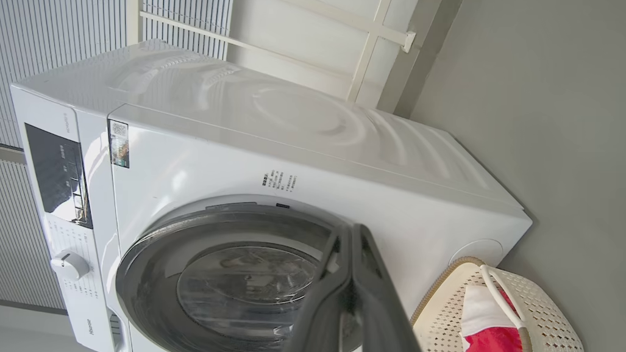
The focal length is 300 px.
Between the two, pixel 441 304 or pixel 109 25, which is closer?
pixel 441 304

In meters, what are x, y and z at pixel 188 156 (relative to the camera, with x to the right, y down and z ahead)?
(-0.174, -0.026, 0.441)

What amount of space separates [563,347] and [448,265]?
0.720 ft

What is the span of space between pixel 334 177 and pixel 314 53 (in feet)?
3.41

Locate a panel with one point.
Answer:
[58, 173]

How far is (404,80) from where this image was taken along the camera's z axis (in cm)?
120.3

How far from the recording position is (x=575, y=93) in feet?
1.68

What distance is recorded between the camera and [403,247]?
52.1 centimetres

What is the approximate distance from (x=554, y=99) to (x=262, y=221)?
0.60 m

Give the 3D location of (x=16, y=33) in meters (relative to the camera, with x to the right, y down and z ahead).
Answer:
(-1.167, -0.560, 1.284)

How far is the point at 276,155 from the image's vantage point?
1.466 feet

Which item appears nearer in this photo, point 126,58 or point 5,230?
point 126,58

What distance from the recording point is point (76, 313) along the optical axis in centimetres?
58.3

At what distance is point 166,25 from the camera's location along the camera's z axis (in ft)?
4.23

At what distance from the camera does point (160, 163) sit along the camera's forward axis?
1.463ft

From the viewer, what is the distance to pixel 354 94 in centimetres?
130.3

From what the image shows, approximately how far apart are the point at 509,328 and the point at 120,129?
0.63 meters

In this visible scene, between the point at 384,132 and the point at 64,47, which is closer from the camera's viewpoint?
the point at 384,132
